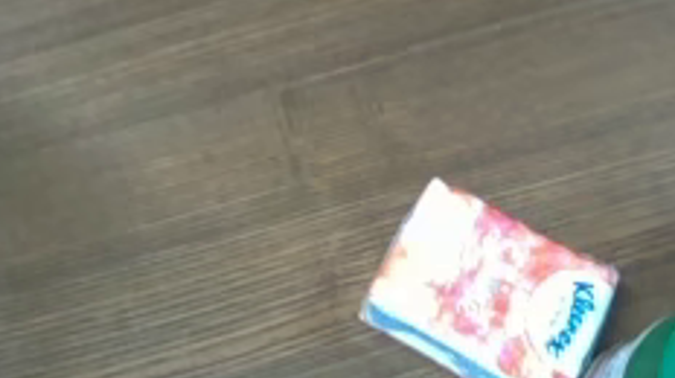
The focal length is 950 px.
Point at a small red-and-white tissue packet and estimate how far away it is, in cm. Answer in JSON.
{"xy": [484, 295], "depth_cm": 31.6}
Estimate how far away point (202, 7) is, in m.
0.379
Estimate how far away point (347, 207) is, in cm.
35.2
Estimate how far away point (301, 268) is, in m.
0.343
